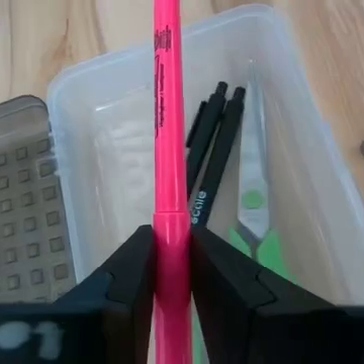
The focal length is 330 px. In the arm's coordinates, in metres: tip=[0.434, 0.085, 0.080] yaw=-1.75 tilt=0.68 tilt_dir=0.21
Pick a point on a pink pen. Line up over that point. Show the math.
Pink pen: at (168, 132)
Spot straight below the gripper: (175, 242)
Gap right in the picture ≈ 0.003 m
Gap up in the picture ≈ 0.031 m
Picture right, in the arm's axes = (cos(yaw), sin(yaw)) = (cos(-1.75), sin(-1.75)) = (-0.178, -0.984)
Picture up, in the arm's axes = (-sin(yaw), cos(yaw)) = (0.984, -0.178)
Move = gap right * picture right + gap up * picture up = 0.003 * (-0.178, -0.984) + 0.031 * (0.984, -0.178) = (0.030, -0.008) m
Target = tip + move = (0.434, 0.085) + (0.030, -0.008) = (0.464, 0.077) m
Distance to move = sqrt(0.030^2 + (-0.008)^2) = 0.031 m
Lined up before the move (within 0.02 m)? 0.031 >= 0.02, so no
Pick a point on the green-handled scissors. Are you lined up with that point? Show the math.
Green-handled scissors: at (253, 217)
Spot straight below the gripper: (175, 242)
Gap right in the picture ≈ 0.026 m
Gap up in the picture ≈ 0.018 m
Picture right, in the arm's axes = (cos(yaw), sin(yaw)) = (cos(-1.75), sin(-1.75)) = (-0.178, -0.984)
Picture up, in the arm's axes = (-sin(yaw), cos(yaw)) = (0.984, -0.178)
Move = gap right * picture right + gap up * picture up = 0.026 * (-0.178, -0.984) + 0.018 * (0.984, -0.178) = (0.013, -0.029) m
Target = tip + move = (0.434, 0.085) + (0.013, -0.029) = (0.447, 0.056) m
Distance to move = sqrt(0.013^2 + (-0.029)^2) = 0.032 m
Lined up (within 0.02 m)? 0.032 >= 0.02, so no
